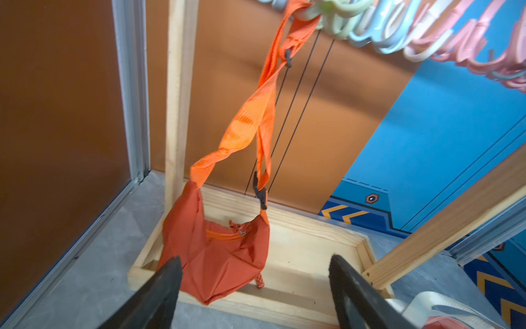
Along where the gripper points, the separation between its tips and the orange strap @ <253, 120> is 7 inches.
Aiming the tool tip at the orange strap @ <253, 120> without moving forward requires 0 inches left and 1 inch up.
